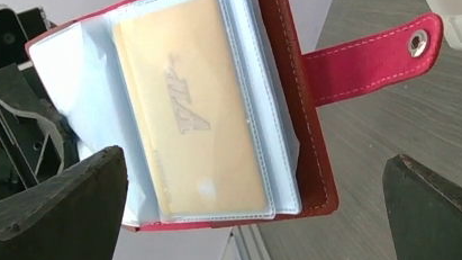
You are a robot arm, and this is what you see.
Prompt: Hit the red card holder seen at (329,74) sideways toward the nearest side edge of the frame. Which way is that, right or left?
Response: Right.

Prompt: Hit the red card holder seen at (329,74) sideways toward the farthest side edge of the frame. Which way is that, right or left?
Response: Left.

